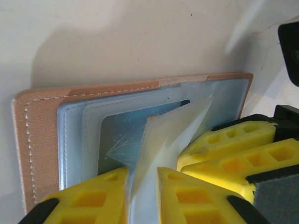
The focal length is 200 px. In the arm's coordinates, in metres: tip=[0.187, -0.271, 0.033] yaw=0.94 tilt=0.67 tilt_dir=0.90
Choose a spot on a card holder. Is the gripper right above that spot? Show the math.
Card holder: at (34, 134)
Where the gripper would land: (129, 164)
Error right in the image ≈ -0.037 m
Error up in the image ≈ 0.034 m
Image right, in the arm's axes = (cos(yaw), sin(yaw)) = (cos(0.94), sin(0.94)) = (0.590, 0.808)
Image up, in the arm's axes = (-sin(yaw), cos(yaw)) = (-0.808, 0.590)
Move = error right × image right + error up × image up = -0.037 × (0.590, 0.808) + 0.034 × (-0.808, 0.590) = (-0.049, -0.010) m
New position = tip + move = (0.187, -0.271) + (-0.049, -0.010) = (0.138, -0.281) m
Distance to move = √((-0.049)² + (-0.010)²) = 0.050 m
Lined up (within 0.02 m)? 0.050 ≥ 0.02, so no
